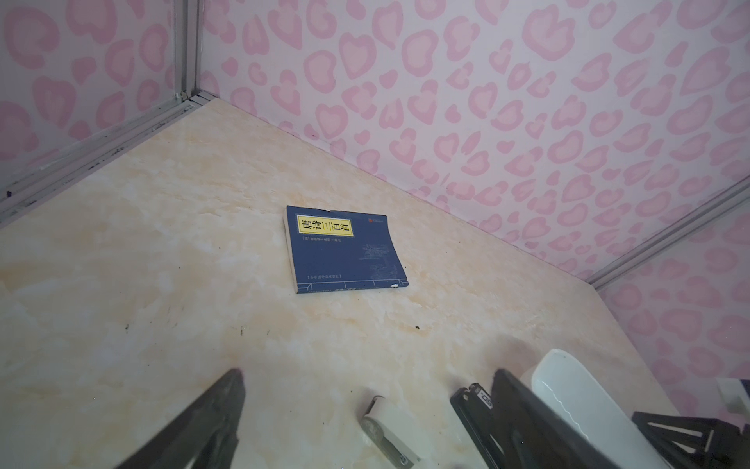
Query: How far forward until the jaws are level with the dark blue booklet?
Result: 28.1 cm
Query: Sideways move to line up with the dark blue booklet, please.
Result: left by 3.0 cm
